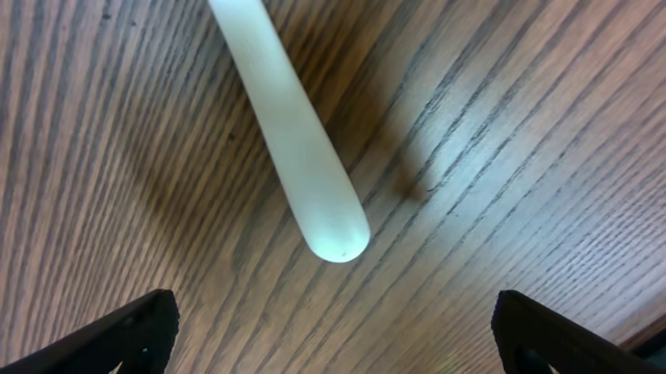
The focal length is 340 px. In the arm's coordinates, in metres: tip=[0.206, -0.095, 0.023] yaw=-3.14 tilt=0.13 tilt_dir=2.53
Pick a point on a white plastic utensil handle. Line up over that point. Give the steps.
White plastic utensil handle: at (323, 197)
Spot straight below the gripper: (322, 252)
Offset right in the picture: about 0.000 m
Offset up in the picture: about 0.023 m
Picture right, in the arm's axes = (cos(yaw), sin(yaw)) = (cos(-3.14), sin(-3.14)) = (-1.000, -0.002)
Picture up, in the arm's axes = (-sin(yaw), cos(yaw)) = (0.002, -1.000)
Move = offset right * picture right + offset up * picture up = 0.000 * (-1.000, -0.002) + 0.023 * (0.002, -1.000) = (0.000, -0.023) m
Goal = tip + move = (0.206, -0.095) + (0.000, -0.023) = (0.206, -0.118) m
Length of the move = sqrt(0.000^2 + (-0.023)^2) = 0.023 m
Lined up before moving (within 0.02 m)? 0.023 >= 0.02, so no
